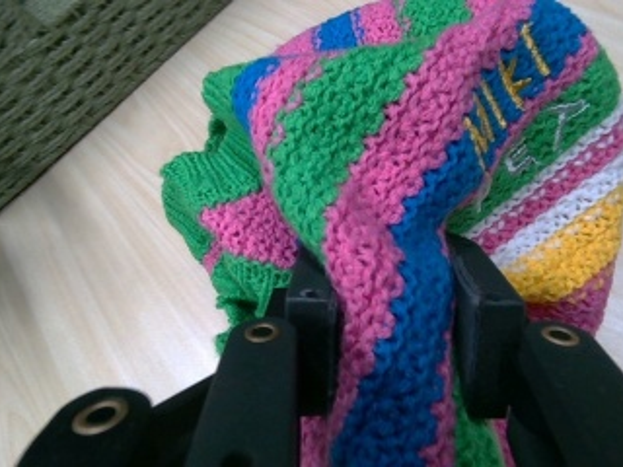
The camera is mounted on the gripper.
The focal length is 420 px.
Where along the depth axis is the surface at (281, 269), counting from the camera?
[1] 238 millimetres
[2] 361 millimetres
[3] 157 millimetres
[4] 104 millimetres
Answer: 4
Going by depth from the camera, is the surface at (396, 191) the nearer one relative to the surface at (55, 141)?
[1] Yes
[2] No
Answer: 1
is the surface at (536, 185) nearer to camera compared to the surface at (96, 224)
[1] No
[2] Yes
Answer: 2
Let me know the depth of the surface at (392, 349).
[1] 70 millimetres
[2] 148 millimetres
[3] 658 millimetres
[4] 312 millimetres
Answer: 1
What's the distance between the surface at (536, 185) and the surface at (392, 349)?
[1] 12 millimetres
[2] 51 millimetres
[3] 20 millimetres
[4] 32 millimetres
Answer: 2
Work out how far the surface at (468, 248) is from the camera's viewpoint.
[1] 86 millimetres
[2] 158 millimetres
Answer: 1
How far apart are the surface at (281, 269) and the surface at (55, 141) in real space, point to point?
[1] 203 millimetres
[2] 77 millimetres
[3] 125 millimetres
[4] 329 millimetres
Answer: 4
